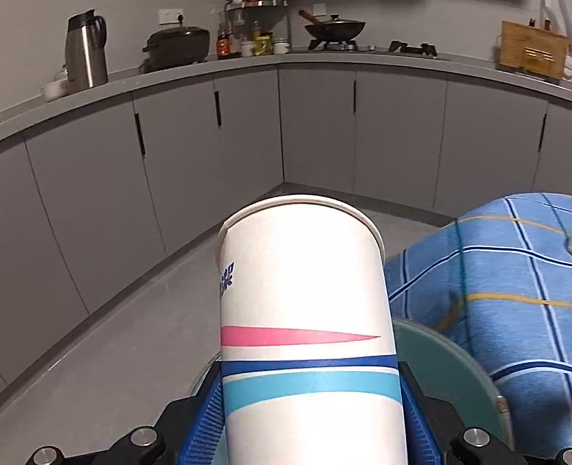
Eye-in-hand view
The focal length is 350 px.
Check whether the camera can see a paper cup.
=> Yep.
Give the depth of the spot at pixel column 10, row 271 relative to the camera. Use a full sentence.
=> Seen from the camera, the spot at pixel column 10, row 271 lies at a depth of 77.3cm.
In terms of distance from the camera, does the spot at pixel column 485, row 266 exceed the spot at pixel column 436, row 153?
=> Nope.
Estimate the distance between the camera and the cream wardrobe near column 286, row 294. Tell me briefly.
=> I don't see any cream wardrobe in this image.
